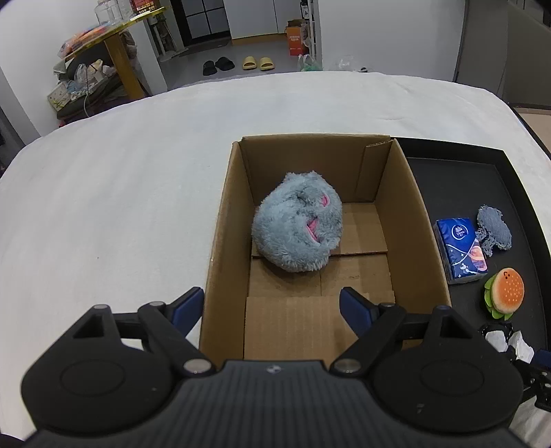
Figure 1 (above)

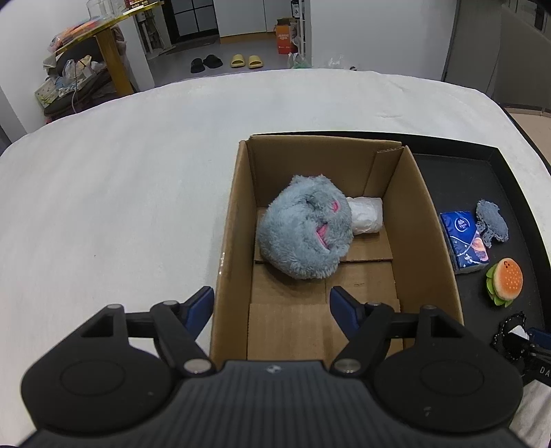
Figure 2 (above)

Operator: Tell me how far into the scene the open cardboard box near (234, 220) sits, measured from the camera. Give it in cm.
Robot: About 17.4 cm
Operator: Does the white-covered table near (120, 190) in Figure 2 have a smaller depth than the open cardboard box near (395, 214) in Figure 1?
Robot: Nope
